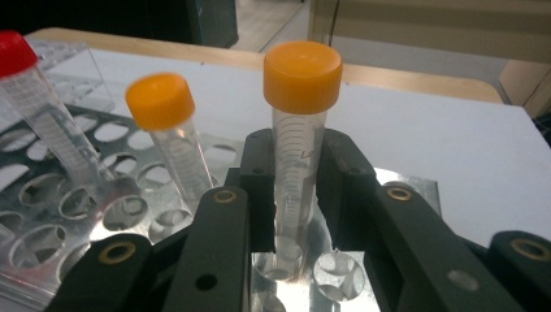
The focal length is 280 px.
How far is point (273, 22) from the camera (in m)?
2.604
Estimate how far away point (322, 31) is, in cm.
143.4
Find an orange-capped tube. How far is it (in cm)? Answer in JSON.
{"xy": [159, 99], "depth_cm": 9.0}
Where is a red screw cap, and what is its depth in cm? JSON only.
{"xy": [17, 56], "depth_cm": 10.9}
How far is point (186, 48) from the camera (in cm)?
48.7
